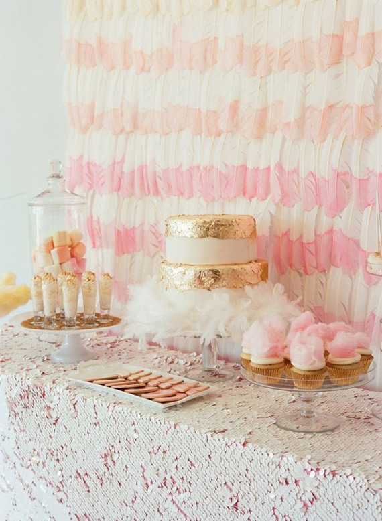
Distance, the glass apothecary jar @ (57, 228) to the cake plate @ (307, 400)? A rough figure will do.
0.9 m

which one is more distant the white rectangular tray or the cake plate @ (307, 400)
the white rectangular tray

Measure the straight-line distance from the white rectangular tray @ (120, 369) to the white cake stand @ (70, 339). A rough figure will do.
0.2 m

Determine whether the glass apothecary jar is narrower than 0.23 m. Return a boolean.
true

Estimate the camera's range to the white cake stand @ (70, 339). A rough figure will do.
2.2 m

